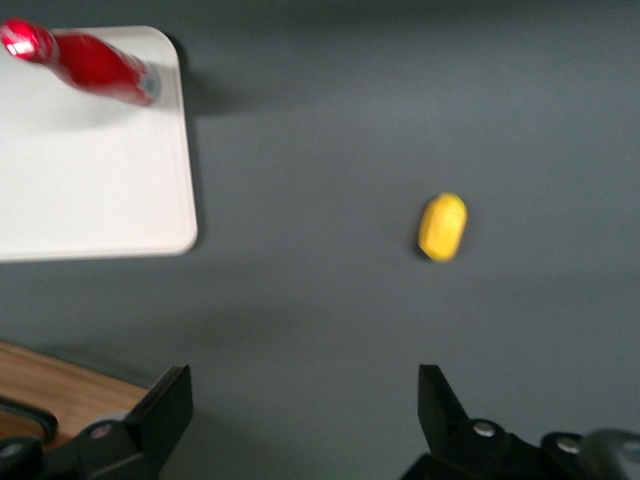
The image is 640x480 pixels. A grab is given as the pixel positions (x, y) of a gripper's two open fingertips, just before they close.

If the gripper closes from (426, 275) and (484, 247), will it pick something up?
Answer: No

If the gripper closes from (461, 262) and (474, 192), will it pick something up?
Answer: No

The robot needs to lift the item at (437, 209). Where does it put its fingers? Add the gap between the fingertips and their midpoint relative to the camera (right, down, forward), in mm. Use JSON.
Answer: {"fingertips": [[410, 240], [468, 210]], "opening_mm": 81, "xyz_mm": [144, -19, 484]}

